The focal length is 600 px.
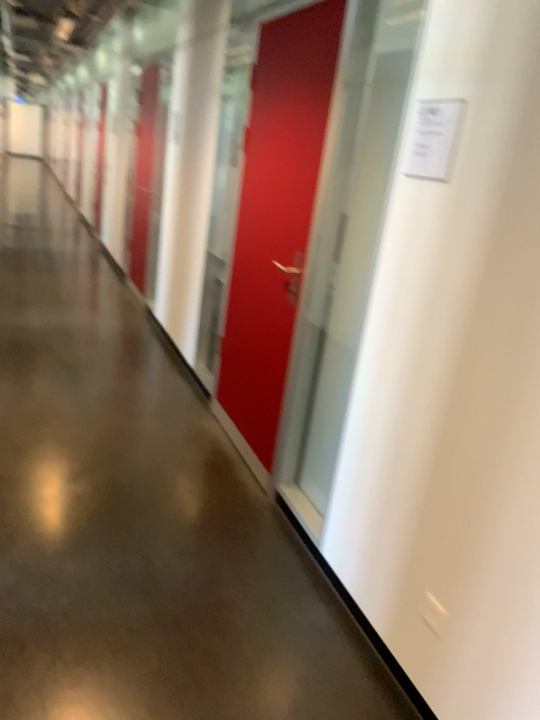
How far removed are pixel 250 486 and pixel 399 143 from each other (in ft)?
5.51

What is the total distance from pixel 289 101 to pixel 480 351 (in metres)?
1.49

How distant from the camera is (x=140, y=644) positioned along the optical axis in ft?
6.20

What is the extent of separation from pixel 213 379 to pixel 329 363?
1.00m

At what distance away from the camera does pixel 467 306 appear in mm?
1633

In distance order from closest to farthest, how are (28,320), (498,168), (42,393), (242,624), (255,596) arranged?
(498,168) < (242,624) < (255,596) < (42,393) < (28,320)

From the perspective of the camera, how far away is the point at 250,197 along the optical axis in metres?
2.83

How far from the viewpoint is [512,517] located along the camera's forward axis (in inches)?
56.2

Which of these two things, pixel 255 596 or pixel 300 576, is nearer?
pixel 255 596

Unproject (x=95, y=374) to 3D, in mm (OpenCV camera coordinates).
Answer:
(-1141, 144, 3967)

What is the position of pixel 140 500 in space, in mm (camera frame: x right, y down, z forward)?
(-560, 647, 2627)

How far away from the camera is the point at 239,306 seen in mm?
2908

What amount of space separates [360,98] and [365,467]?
1343 millimetres

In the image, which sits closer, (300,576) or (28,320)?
(300,576)

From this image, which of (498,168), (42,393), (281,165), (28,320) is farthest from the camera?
(28,320)

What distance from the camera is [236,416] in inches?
122

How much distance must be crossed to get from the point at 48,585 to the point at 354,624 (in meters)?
1.07

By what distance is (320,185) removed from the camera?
7.91 feet

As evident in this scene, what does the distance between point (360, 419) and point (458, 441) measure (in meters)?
0.44

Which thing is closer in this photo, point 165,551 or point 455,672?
point 455,672

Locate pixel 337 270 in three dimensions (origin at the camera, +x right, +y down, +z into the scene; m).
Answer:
(0.28, -0.34, 2.48)

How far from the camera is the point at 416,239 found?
68.0 inches

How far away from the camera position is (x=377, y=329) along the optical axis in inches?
76.0
